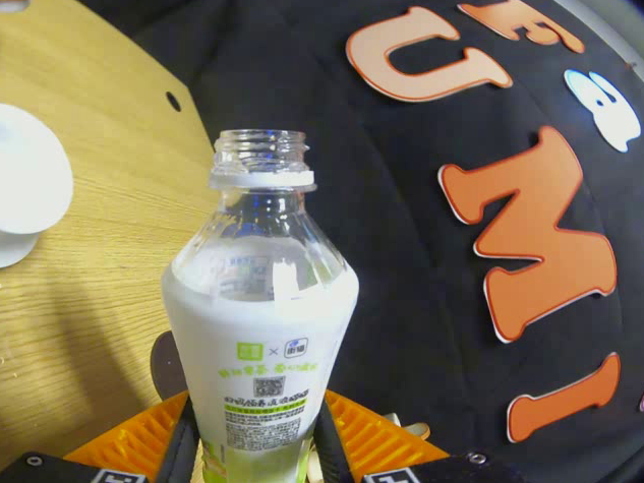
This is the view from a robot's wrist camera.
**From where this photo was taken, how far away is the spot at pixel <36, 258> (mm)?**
Approximately 173 mm.

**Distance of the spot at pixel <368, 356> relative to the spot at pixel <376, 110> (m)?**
They're about 0.531 m apart.

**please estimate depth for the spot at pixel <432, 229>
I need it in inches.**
Around 22.0 in.

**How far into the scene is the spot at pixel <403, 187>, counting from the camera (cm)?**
It's 57.4 cm away.

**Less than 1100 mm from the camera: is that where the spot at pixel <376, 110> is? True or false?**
true

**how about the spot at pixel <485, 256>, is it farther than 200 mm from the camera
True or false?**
true

